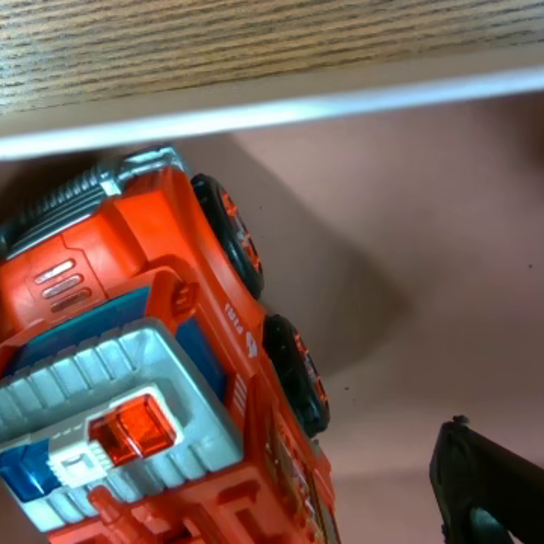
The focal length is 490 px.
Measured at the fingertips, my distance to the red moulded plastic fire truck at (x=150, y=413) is 1 in.
